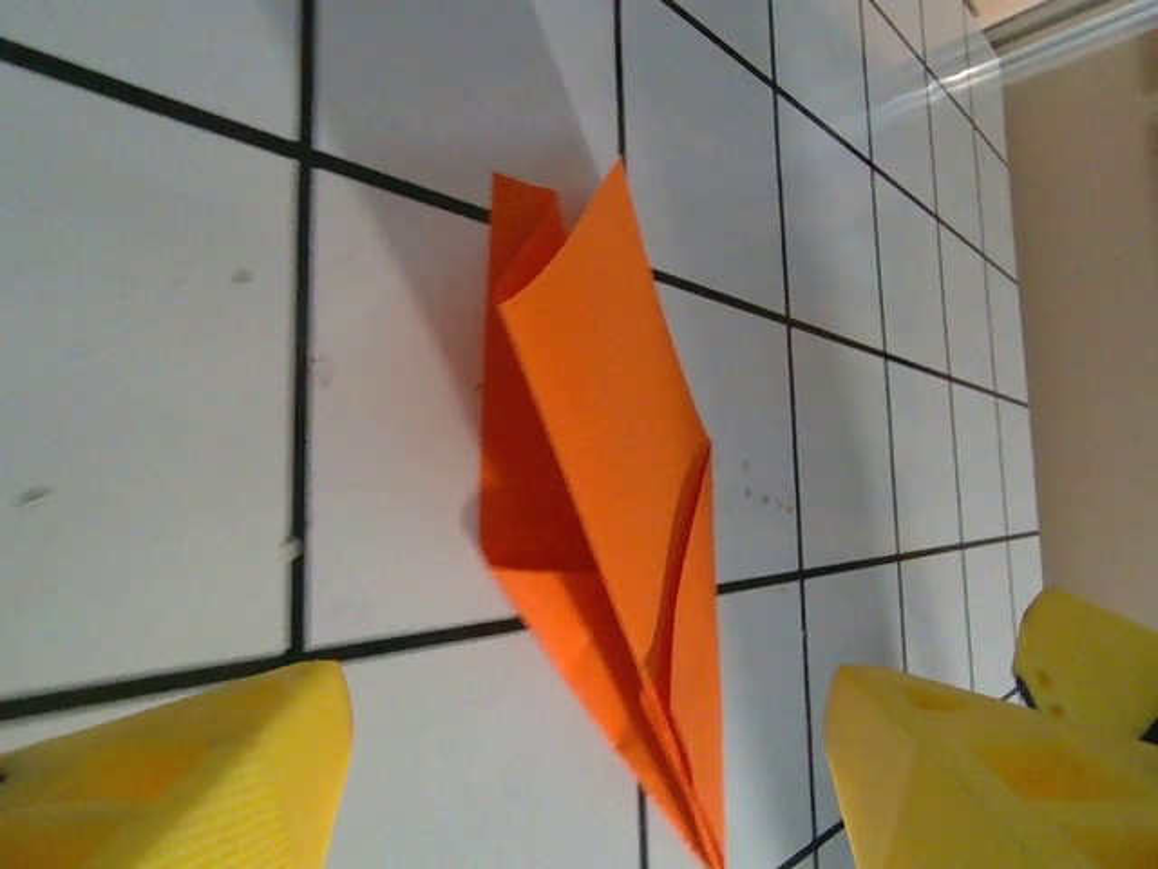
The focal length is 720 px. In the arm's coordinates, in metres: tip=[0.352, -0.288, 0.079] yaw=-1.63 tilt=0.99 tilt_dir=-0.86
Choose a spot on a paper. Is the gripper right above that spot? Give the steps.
Paper: pixel (607, 525)
Spot straight below the gripper: (328, 651)
Offset right in the image ≈ 0.050 m
Offset up in the image ≈ 0.025 m
Image right, in the arm's axes = (cos(yaw), sin(yaw)) = (cos(-1.63), sin(-1.63)) = (-0.059, -0.998)
Image up, in the arm's axes = (-sin(yaw), cos(yaw)) = (0.998, -0.059)
Move = offset right × image right + offset up × image up = 0.050 × (-0.059, -0.998) + 0.025 × (0.998, -0.059) = (0.022, -0.051) m
Goal = tip + move = (0.352, -0.288) + (0.022, -0.051) = (0.374, -0.339) m
Length of the move = √(0.022² + (-0.051)²) = 0.056 m
Lined up (within 0.02 m)? 0.056 ≥ 0.02, so no
